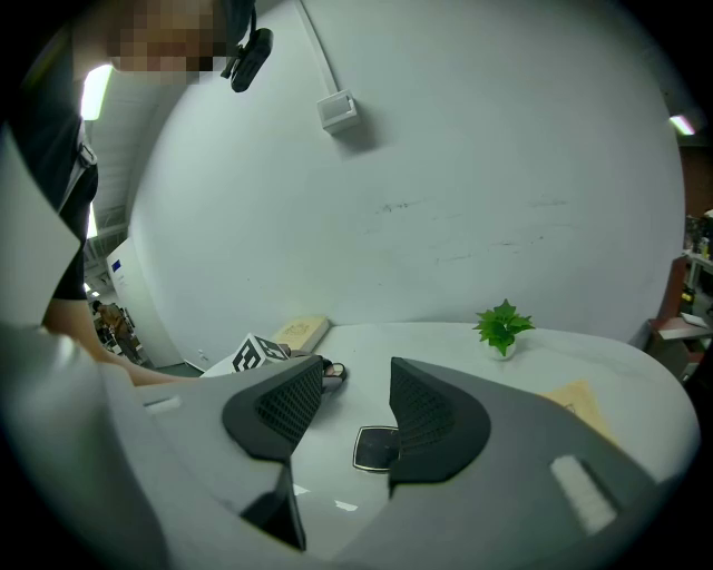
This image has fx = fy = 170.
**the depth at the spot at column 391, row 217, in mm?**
~388 millimetres.

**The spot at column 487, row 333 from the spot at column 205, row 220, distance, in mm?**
~1010 millimetres.

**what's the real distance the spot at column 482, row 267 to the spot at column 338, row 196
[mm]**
~411 millimetres.

